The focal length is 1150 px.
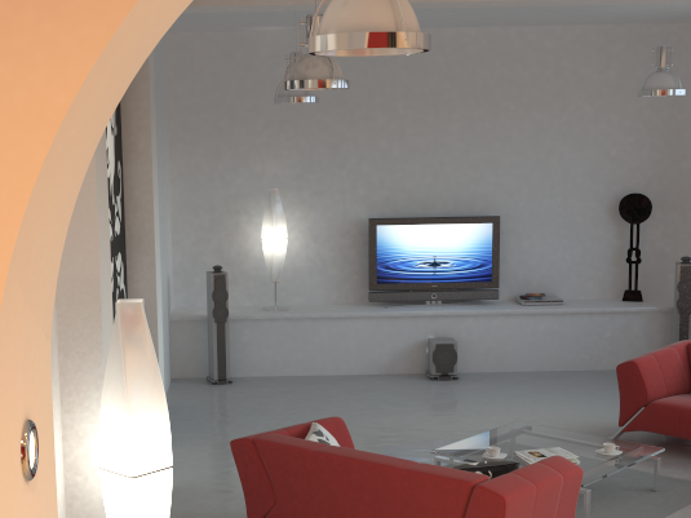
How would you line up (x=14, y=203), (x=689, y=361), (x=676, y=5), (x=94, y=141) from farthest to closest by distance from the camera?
1. (x=676, y=5)
2. (x=689, y=361)
3. (x=94, y=141)
4. (x=14, y=203)

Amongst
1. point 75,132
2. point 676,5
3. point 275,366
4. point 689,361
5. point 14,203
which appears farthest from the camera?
point 275,366

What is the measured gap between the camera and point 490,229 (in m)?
12.1

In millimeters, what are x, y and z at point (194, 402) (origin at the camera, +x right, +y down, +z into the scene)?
(-1408, 1335, 10550)

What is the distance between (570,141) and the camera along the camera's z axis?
40.3ft

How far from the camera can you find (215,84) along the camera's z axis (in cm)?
1191

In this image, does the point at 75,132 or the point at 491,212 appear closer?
the point at 75,132

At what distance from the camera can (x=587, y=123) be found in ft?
40.3

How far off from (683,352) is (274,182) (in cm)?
463

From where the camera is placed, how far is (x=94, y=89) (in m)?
1.71

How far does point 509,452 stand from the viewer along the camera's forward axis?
25.7 feet

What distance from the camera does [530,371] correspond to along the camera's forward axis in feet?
39.0

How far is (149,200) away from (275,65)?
179 inches

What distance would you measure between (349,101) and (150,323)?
491 cm

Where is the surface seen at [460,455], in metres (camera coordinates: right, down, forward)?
(0.77, 1.33, 7.76)

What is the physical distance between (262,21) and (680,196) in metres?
4.84

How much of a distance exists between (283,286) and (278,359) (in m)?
0.91

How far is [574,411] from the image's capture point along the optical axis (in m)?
10.2

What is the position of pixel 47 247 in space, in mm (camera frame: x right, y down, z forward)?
(-499, -20, 1889)

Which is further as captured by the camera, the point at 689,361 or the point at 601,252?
the point at 601,252

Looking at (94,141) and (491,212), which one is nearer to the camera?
(94,141)

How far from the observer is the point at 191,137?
39.2 ft

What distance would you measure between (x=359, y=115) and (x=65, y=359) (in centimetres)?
746
